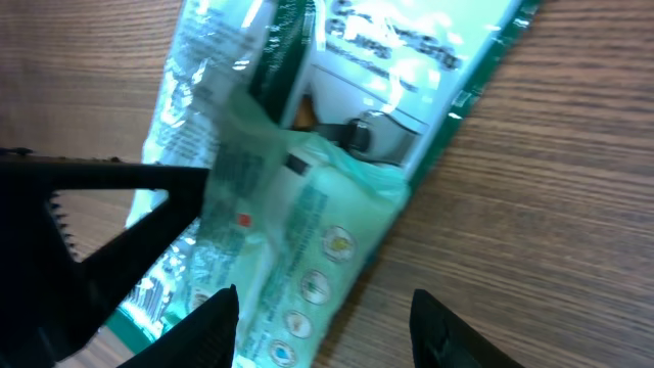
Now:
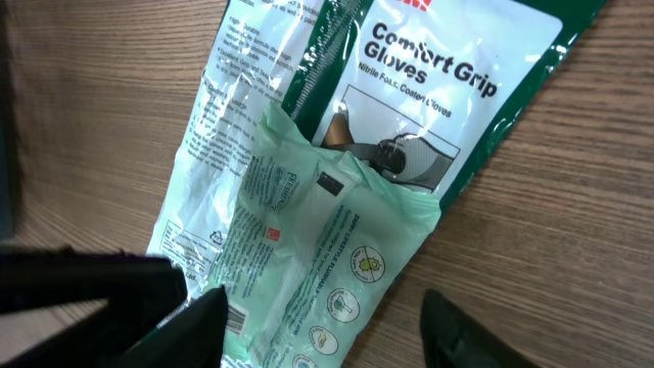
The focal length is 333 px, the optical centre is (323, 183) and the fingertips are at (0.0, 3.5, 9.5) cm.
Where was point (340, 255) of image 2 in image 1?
[310, 237]
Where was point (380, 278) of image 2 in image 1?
[351, 258]
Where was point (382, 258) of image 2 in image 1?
[353, 237]
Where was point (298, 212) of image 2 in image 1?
[267, 196]
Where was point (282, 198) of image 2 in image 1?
[251, 183]
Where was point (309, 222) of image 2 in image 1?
[278, 205]
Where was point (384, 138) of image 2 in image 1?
[351, 117]
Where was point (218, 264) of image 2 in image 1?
[191, 254]
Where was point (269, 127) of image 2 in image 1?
[236, 112]
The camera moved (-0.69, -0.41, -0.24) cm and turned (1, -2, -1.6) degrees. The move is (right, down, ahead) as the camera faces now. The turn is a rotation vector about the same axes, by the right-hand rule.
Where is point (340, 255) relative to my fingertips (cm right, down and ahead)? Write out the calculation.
Match in image 1: (310, 237)
Lens distortion: small
With the camera's turn undone = (310, 237) rotated by (-1, 2, 1.6) degrees = (320, 243)
Parallax in x = 320 − 340 = -20 px
Pixels from centre = 320 − 323 = -3 px
Depth = (focal length × move right − pixels from centre × move ahead) ÷ parallax = (333 × (-0.69) − (-3) × (-0.24)) ÷ (-20) = (-229.77 − 0.72) ÷ (-20) = -230.49 ÷ (-20) = 11.5 cm
Right of the camera = (x − centre x) × depth ÷ focal length = (340 − 323) × 11.5 ÷ 333 = 0.6 cm
Down from the camera = (y − centre y) × depth ÷ focal length = (255 − 183) × 11.5 ÷ 333 = 2.5 cm
From the fingertips = (right, down, depth) − fingertips = (0.6, 2.5, 11.5) − (0.0, 3.5, 9.5) = (0.6, -1.0, 2.0) cm
Between the fingers? no
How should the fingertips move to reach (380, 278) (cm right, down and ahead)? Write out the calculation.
Match in image 1: (351, 258)
Lens distortion: small
With the camera's turn undone = (351, 258) rotated by (-1, 2, 1.6) degrees = (361, 265)
Parallax in x = 361 − 380 = -19 px
Pixels from centre = 361 − 323 = 38 px
Depth = (focal length × move right − pixels from centre × move ahead) ÷ parallax = (333 × (-0.69) − 38 × (-0.24)) ÷ (-19) = (-229.77 − (-9.12)) ÷ (-19) = -220.65 ÷ (-19) = 11.6 cm
Right of the camera = (x − centre x) × depth ÷ focal length = (380 − 323) × 11.6 ÷ 333 = 2.0 cm
Down from the camera = (y − centre y) × depth ÷ focal length = (278 − 183) × 11.6 ÷ 333 = 3.3 cm
From the fingertips = (right, down, depth) − fingertips = (2.0, 3.3, 11.6) − (0.0, 3.5, 9.5) = (2.0, -0.2, 2.1) cm
Between the fingers? no
